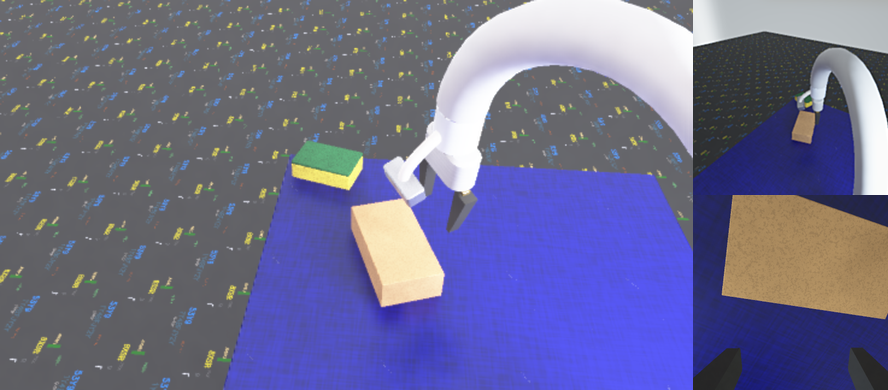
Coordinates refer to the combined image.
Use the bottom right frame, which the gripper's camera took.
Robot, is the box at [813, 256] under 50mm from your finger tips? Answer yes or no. no
